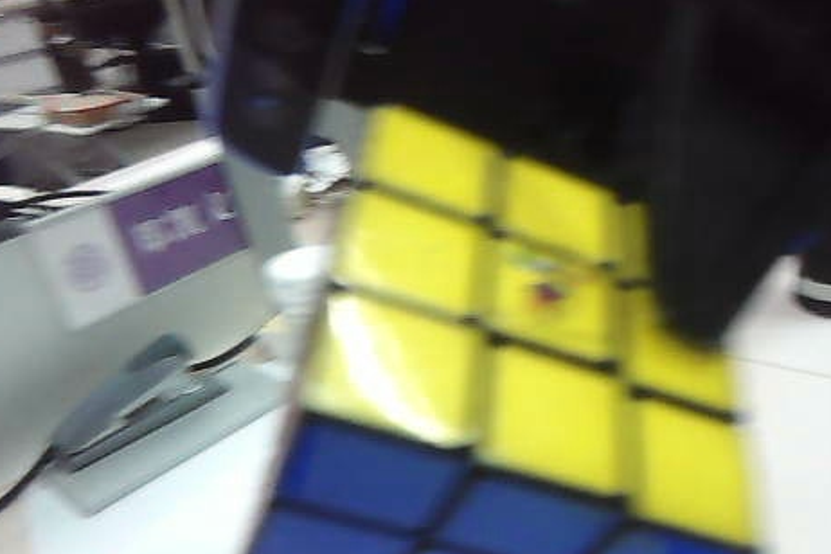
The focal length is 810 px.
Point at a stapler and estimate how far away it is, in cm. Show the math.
Pixel: (155, 391)
Edges: (113, 376), (145, 434)
Size in pixels = √((145 − 113)² + (434 − 376)²) = 66 px
True size ≈ 5.1 cm
Distance = focal length × true size ÷ size in pixels = 810 × 5.1 ÷ 66 = 62.6 cm
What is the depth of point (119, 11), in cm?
401.8
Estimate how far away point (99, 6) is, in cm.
393.6
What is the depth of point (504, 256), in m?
0.108
